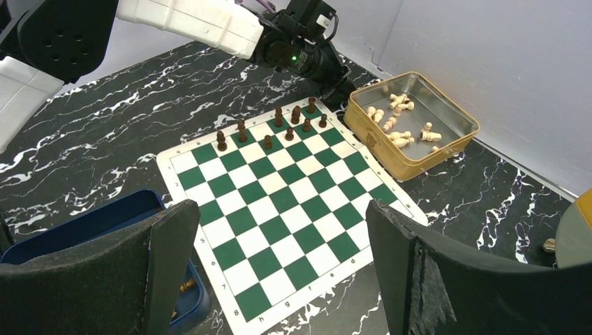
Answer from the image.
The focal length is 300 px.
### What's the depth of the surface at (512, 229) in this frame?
~0.485 m

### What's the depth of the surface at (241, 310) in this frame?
~0.386 m

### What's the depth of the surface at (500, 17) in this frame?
~0.488 m

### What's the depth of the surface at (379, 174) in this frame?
~0.527 m

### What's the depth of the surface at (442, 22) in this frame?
~0.555 m

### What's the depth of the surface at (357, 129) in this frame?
~0.563 m

